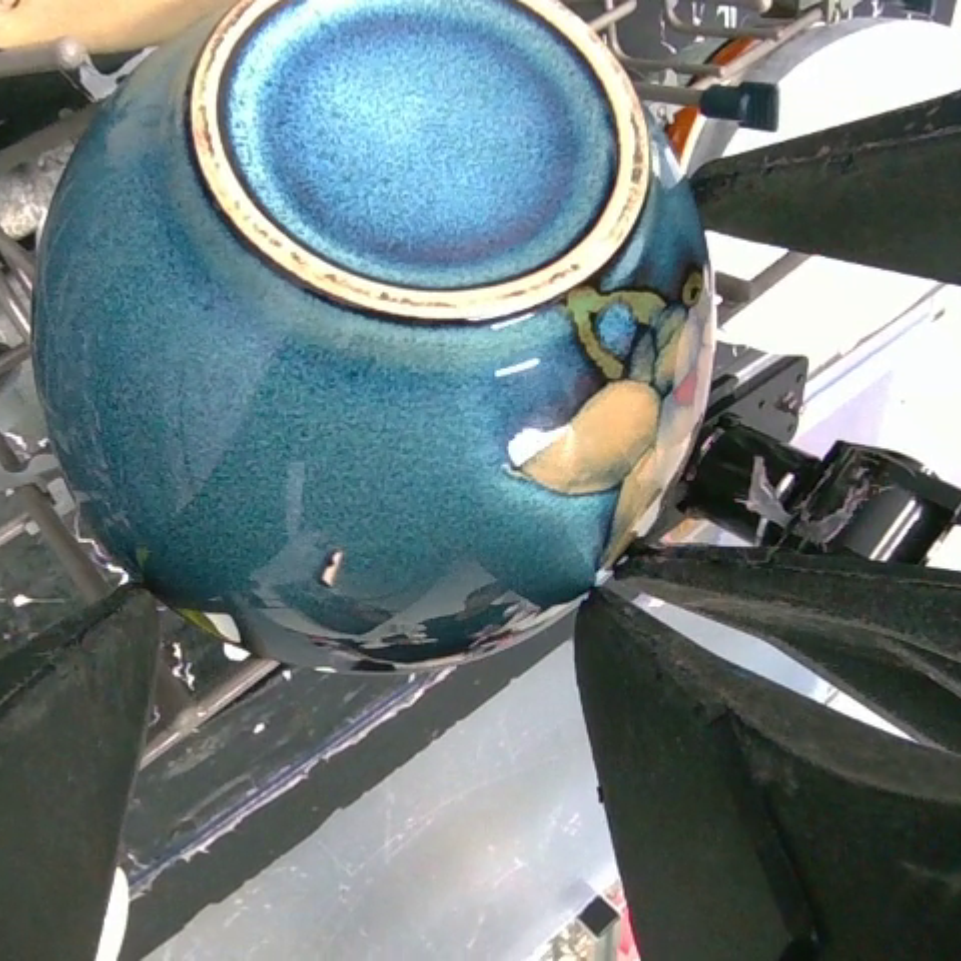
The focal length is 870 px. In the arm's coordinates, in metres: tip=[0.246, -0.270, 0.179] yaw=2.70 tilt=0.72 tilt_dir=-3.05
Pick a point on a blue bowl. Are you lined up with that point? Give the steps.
Blue bowl: at (371, 339)
Spot straight below the gripper: (363, 591)
Error right in the picture ~ -0.012 m
Error up in the picture ~ 0.054 m
Picture right, in the arm's axes = (cos(yaw), sin(yaw)) = (cos(2.70), sin(2.70)) = (-0.904, 0.427)
Picture up, in the arm's axes = (-sin(yaw), cos(yaw)) = (-0.427, -0.904)
Move = error right * picture right + error up * picture up = -0.012 * (-0.904, 0.427) + 0.054 * (-0.427, -0.904) = (-0.012, -0.054) m
New position = tip + move = (0.246, -0.270) + (-0.012, -0.054) = (0.234, -0.324) m
Distance to move = sqrt((-0.012)**2 + (-0.054)**2) = 0.055 m
Lined up (within 0.02 m)? 0.055 >= 0.02, so no
